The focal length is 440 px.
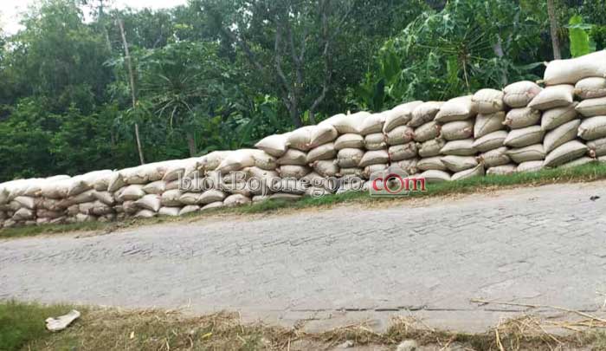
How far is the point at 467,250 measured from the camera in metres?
3.01

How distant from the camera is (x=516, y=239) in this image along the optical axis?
3055mm

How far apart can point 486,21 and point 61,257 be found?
7101mm

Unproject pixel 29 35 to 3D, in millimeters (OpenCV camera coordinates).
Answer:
(-8670, -4438, 14070)

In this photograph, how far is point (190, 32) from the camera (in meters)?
10.1

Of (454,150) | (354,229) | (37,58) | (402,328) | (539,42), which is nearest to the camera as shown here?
(402,328)

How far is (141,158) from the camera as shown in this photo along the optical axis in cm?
1028

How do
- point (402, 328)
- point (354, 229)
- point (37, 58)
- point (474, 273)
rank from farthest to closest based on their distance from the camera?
point (37, 58)
point (354, 229)
point (474, 273)
point (402, 328)

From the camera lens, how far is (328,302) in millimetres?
2559

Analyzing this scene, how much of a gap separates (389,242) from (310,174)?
252 cm

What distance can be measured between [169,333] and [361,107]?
26.9 ft

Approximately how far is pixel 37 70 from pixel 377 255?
46.4 ft

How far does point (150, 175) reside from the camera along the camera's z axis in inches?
259

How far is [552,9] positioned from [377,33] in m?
3.76

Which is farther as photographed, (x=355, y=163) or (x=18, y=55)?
(x=18, y=55)

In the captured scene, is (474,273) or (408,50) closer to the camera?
(474,273)

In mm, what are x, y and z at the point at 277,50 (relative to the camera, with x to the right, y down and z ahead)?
(-517, -2523, 9000)

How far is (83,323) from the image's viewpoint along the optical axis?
2656 mm

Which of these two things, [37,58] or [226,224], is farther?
[37,58]

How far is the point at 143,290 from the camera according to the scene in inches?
131

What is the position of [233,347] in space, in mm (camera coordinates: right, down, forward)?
(-329, 814, 2102)

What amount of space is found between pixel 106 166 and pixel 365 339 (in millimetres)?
11847

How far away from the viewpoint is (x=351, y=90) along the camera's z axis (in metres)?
9.88
